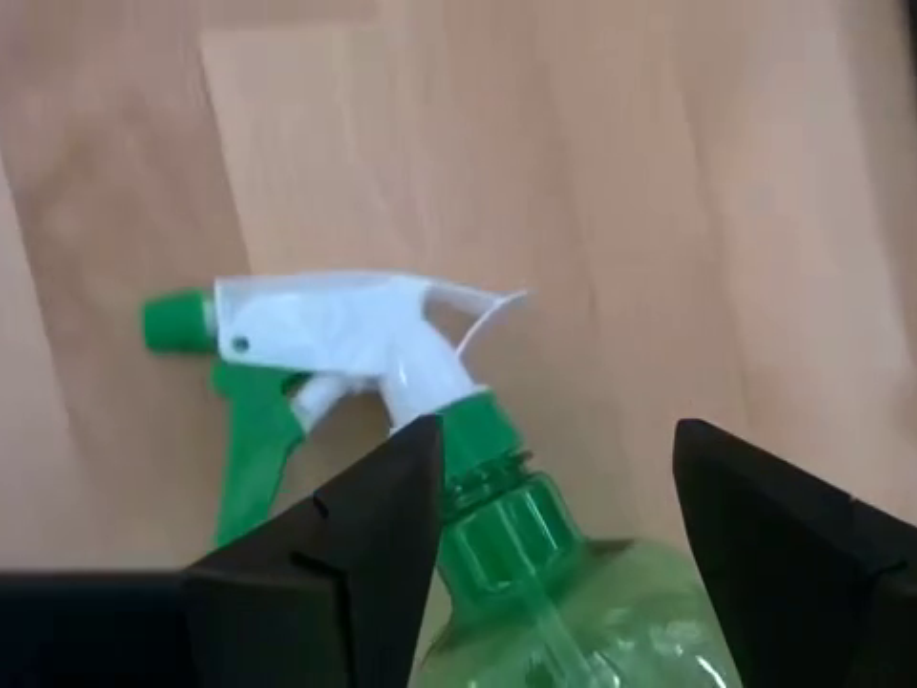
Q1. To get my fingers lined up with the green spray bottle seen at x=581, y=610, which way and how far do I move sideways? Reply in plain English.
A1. The lateral shift required before the jaws line up with the green spray bottle seen at x=581, y=610 is 0.5 cm right.

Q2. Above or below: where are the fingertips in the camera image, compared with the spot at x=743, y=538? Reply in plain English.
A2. In the camera image, the fingertips are above the spot at x=743, y=538.

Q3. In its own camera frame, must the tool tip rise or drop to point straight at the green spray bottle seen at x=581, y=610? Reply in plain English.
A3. To aim directly at the green spray bottle seen at x=581, y=610, the end effector must shift, in its own camera frame, down.

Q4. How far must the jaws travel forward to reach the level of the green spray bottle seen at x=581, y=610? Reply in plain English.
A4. The along-axis distance from the fingertips to the green spray bottle seen at x=581, y=610 works out to 0.9 cm.

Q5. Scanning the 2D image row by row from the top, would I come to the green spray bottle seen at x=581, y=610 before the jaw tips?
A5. No.

